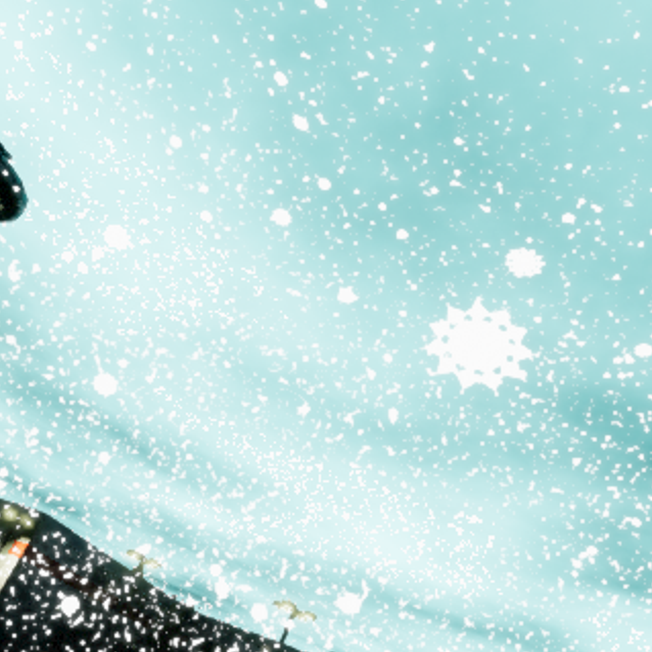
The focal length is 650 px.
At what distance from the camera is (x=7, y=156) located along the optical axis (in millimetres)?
19716

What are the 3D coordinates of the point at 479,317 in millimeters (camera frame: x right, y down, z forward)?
(218, -3, 965)

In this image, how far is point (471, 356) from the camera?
93cm

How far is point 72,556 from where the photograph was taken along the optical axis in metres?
47.0

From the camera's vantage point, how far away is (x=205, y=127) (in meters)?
11.9

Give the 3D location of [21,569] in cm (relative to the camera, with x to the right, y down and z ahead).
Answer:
(-2135, 1703, 4268)

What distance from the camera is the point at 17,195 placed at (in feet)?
61.9

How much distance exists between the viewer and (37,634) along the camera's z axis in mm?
44314

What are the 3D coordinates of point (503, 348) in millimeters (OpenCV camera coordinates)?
(247, 39, 933)

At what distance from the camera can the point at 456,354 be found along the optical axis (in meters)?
0.93

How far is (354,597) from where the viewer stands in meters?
4.28

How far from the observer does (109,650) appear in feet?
167
